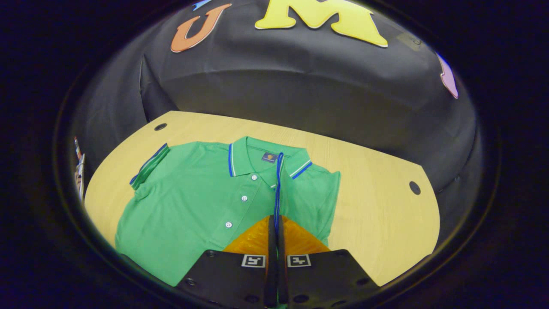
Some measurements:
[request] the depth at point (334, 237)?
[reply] 15.9 cm
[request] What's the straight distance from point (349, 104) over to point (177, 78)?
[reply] 60.5 cm
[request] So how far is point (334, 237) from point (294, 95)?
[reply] 36.5 cm
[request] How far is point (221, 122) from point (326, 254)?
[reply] 44.3 cm
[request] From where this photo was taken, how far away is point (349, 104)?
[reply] 29.2 cm
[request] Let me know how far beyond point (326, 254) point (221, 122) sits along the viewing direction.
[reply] 34.1 cm
